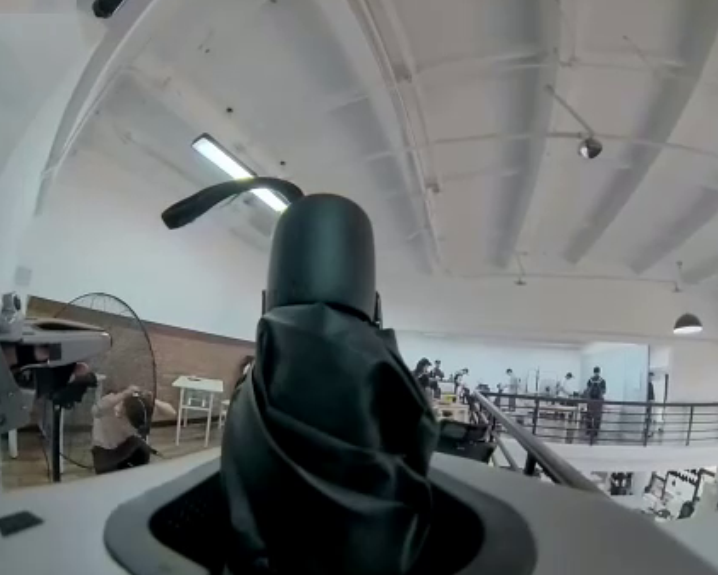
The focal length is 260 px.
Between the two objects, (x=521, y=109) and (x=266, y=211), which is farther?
(x=266, y=211)

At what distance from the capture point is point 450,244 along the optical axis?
4209 mm

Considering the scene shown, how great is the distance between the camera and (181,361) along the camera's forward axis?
2753mm

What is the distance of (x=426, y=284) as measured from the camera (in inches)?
206.02

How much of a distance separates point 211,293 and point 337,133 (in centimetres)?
255.0

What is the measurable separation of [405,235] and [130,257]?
3698 millimetres

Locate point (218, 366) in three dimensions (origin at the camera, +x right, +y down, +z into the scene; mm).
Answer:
(-2053, 1146, 3307)

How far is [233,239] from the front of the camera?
3.495 metres

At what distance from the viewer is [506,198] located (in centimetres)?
302.4

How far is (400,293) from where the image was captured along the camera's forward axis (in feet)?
17.666

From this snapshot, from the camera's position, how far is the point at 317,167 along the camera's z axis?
105.66 inches

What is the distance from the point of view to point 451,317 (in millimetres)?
4941

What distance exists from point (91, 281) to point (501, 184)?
4538 millimetres

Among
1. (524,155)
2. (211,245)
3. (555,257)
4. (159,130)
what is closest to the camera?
(159,130)

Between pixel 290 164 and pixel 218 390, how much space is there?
8.579 ft

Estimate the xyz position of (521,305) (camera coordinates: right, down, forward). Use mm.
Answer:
(3000, 270, 4445)

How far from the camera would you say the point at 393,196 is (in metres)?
3.140

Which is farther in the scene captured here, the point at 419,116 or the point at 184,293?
the point at 184,293

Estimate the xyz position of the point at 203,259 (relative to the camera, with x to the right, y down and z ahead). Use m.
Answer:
(-2.043, -0.415, 3.040)

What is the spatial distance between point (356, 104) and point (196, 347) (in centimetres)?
336.1

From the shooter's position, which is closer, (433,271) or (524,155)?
(524,155)

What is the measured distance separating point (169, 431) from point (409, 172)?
4.062 metres

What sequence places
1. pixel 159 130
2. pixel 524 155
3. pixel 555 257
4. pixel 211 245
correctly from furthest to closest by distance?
1. pixel 555 257
2. pixel 211 245
3. pixel 524 155
4. pixel 159 130
